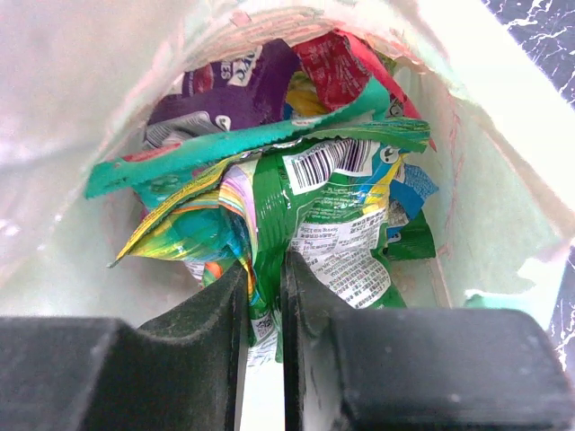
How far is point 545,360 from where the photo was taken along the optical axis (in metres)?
0.032

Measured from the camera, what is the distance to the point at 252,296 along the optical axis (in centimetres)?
12.7

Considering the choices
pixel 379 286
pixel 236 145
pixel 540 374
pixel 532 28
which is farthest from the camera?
pixel 532 28

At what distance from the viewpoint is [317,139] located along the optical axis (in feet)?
0.429

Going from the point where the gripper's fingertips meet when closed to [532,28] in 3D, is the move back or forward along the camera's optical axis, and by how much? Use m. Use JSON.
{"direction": "forward", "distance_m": 0.238}

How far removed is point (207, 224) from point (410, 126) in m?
0.088

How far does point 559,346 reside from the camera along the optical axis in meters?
0.262

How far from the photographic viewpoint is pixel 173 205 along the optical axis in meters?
0.128

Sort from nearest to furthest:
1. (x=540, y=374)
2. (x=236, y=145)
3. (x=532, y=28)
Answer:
(x=540, y=374)
(x=236, y=145)
(x=532, y=28)

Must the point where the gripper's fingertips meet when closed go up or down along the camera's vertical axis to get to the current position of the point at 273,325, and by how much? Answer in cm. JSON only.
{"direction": "down", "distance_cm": 2.4}

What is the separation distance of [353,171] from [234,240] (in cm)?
5.2

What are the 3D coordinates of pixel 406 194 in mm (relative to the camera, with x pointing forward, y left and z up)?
(176, -59, 12)

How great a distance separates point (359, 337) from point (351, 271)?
0.119 metres

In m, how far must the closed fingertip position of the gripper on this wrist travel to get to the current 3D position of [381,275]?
0.050

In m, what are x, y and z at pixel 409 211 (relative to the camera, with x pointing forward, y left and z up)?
(0.180, -0.062, 0.004)

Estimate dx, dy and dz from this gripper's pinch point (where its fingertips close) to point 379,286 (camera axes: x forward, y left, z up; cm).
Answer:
(0.3, -4.7, -1.3)

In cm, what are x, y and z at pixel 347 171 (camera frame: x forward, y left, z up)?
(13.4, -2.2, 1.8)

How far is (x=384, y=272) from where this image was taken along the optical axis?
15.9 cm

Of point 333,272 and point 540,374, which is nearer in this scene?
point 540,374

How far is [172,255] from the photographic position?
13.5 centimetres

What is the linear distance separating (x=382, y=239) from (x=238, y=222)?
69 mm

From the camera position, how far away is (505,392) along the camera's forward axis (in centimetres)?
3.0

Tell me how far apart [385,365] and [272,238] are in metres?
0.096

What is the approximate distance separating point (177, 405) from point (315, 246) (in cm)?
10.1

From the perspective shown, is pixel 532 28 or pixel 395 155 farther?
pixel 532 28

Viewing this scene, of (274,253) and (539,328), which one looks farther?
(274,253)

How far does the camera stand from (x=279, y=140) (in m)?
0.129
